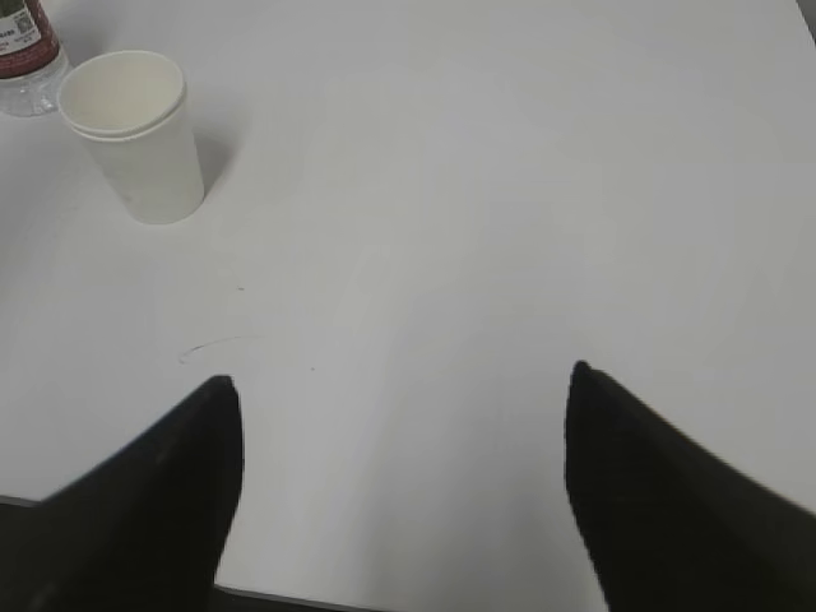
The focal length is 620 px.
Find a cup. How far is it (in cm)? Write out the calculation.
Location: (123, 98)
Opposite edges: (114, 52), (144, 222)
Span in the image = √((144 − 114)² + (222 − 52)²) = 173 px
Actual span ≈ 10.2 cm
Depth = focal length × actual span ÷ span in the image = 620 × 10.2 ÷ 173 = 36.6 cm
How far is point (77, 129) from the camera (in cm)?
34.2
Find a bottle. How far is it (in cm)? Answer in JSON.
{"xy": [35, 66], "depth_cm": 44.6}
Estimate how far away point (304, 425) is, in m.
0.330
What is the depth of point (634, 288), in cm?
38.8
